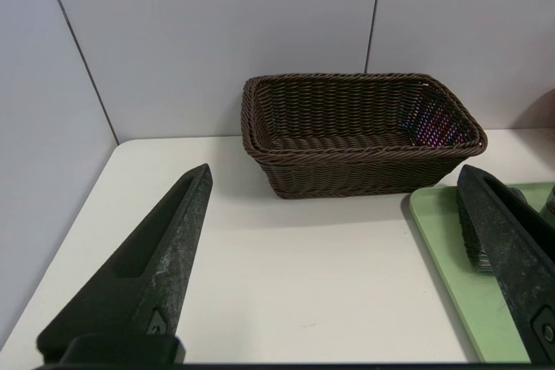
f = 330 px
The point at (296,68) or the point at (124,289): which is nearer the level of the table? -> The point at (296,68) is lower.
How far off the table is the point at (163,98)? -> It's 71 mm up.
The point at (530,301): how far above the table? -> Its height is 242 mm.
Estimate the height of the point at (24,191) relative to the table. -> Its height is 76 mm.
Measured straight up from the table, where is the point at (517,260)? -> Its height is 246 mm.
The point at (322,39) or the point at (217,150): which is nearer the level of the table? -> The point at (217,150) is lower.
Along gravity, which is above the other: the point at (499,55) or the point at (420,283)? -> The point at (499,55) is higher.
